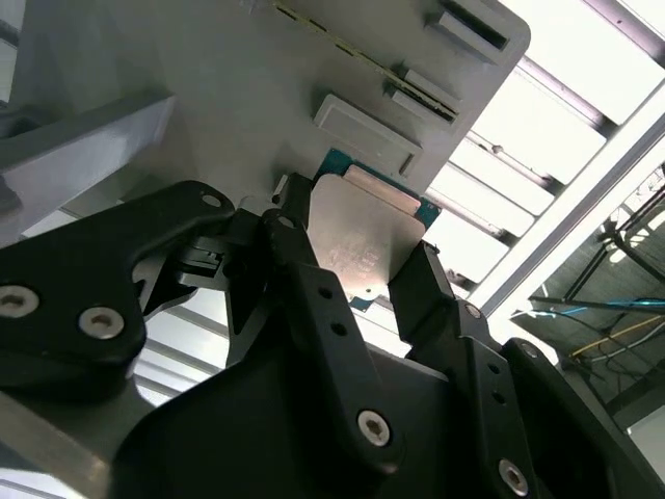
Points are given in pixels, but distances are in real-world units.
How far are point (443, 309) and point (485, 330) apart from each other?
1.4 centimetres

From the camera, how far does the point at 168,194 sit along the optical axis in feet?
0.326

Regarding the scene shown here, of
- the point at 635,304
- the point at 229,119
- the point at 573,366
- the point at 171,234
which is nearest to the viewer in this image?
the point at 171,234

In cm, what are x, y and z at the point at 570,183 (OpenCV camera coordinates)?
(14.0, -3.7, 23.8)

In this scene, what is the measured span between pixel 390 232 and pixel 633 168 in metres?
0.181

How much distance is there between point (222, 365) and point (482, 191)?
0.220 meters

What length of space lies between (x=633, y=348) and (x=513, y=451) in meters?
1.649

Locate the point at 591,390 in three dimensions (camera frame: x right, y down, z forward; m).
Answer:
(0.804, 0.441, 1.254)

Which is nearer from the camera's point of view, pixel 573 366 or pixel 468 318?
pixel 468 318

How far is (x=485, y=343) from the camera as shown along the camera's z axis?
10.8 centimetres

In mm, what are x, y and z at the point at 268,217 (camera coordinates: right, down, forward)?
(-17, -8, 111)

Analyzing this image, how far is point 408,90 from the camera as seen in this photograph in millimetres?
189

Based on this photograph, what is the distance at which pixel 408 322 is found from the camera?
5.26 inches

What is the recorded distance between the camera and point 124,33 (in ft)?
0.648

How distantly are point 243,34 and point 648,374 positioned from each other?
1.746 m

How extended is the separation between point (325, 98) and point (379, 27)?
0.042 m

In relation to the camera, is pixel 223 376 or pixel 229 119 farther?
pixel 229 119

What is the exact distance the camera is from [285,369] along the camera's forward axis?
0.075m

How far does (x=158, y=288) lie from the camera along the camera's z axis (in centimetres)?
10.0

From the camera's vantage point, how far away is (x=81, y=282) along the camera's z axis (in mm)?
67

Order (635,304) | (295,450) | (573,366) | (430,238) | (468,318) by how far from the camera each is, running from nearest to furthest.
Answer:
1. (295,450)
2. (468,318)
3. (430,238)
4. (635,304)
5. (573,366)

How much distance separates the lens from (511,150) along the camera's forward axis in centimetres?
23.0

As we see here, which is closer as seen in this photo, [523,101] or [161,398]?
[523,101]
